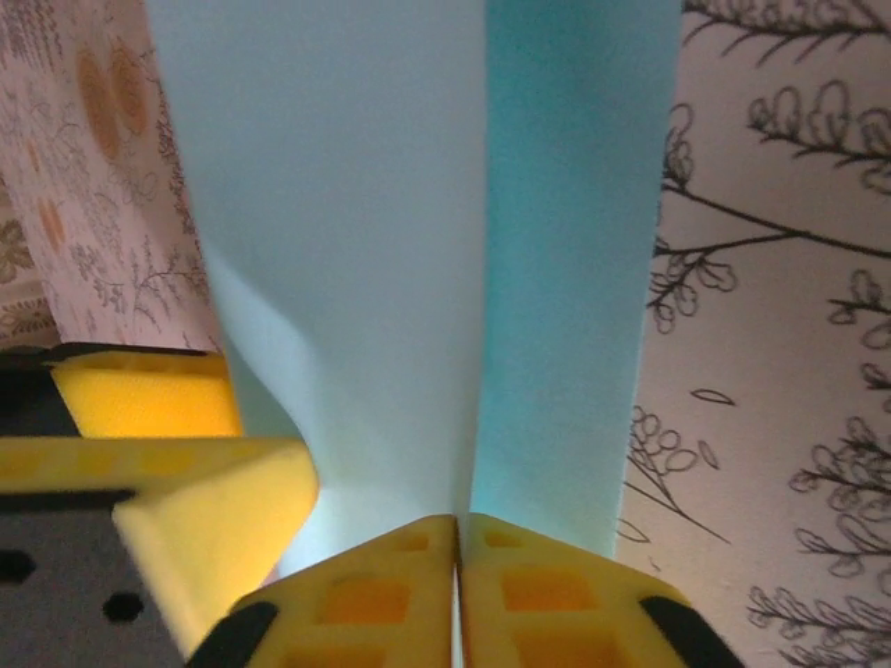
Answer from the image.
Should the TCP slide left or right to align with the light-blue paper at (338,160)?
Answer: left
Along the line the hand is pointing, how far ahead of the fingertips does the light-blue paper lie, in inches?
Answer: 1.0in
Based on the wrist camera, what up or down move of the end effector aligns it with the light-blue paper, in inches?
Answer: 2.3in up
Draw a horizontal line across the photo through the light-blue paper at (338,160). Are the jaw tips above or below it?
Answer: below
